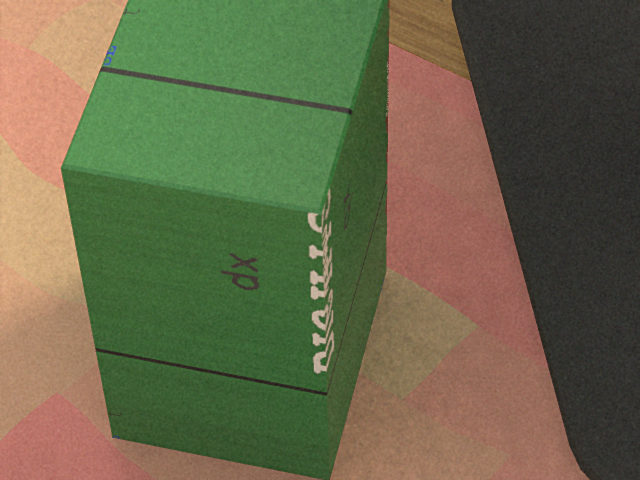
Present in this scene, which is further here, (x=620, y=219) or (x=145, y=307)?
(x=620, y=219)

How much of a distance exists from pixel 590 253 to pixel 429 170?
0.062m

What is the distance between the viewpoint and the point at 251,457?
0.572 meters

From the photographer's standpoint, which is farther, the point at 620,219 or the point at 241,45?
the point at 620,219

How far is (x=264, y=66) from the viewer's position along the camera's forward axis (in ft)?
1.644

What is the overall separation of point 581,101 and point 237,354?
0.167 meters

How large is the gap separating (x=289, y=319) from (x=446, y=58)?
0.179 m

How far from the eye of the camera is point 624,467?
562 millimetres

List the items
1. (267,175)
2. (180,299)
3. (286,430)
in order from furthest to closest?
(286,430) > (180,299) > (267,175)

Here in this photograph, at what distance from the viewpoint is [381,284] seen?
60.9cm

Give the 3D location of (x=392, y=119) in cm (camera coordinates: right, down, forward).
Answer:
(2.3, -3.8, 65.1)

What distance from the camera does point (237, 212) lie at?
482mm

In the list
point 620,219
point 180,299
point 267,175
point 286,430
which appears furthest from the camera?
point 620,219

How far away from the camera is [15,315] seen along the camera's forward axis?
1.998 feet

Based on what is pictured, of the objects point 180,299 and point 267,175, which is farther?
point 180,299

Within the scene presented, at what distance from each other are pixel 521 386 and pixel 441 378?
0.023 meters

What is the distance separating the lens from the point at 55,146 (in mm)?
647

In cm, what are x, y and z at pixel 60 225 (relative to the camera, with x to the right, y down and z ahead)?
(-7.9, -0.4, 62.9)

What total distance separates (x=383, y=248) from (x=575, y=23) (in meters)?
0.114

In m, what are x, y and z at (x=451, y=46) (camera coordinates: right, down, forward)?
(0.043, -0.063, 0.669)

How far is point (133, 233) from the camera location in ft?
1.636

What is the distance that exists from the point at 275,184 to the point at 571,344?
0.465 feet

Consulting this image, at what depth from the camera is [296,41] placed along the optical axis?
0.506 meters
